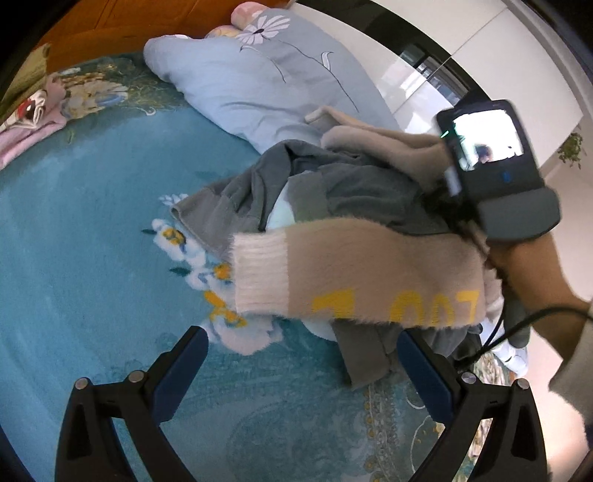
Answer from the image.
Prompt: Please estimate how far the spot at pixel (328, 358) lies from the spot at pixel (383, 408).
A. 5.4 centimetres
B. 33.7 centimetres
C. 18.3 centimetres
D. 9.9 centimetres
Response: D

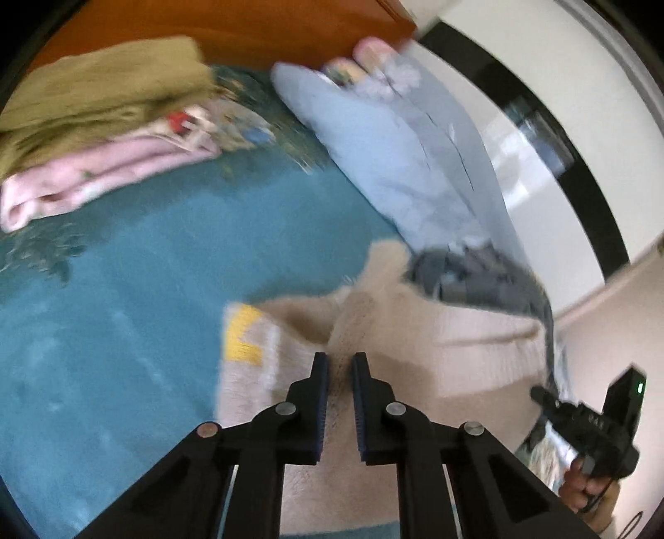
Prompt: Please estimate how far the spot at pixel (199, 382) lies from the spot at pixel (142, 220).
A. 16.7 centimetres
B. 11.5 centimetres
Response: A

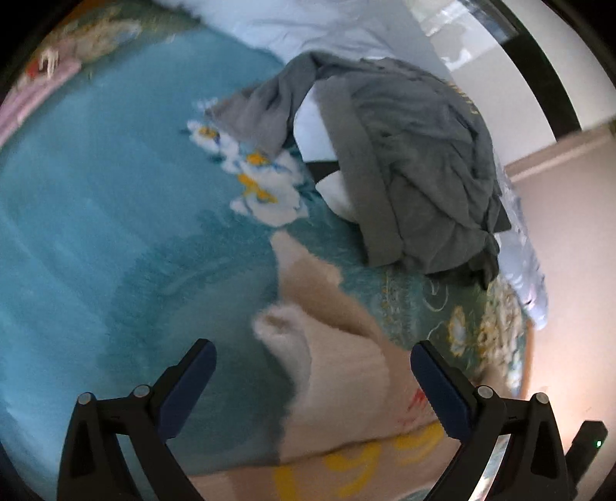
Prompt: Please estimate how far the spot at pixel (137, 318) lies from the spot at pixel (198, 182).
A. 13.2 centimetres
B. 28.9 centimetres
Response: A

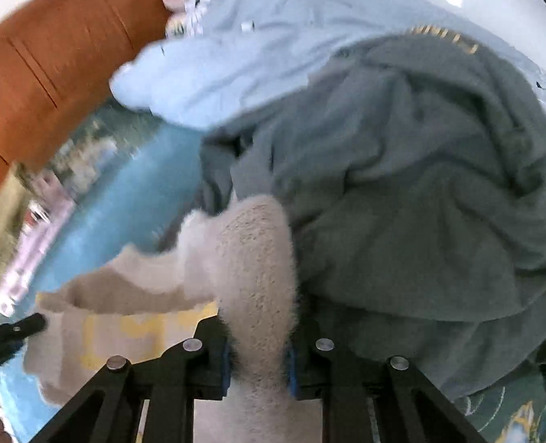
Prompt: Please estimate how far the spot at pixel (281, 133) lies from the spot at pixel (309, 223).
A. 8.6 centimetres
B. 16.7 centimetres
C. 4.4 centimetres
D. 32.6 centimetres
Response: A

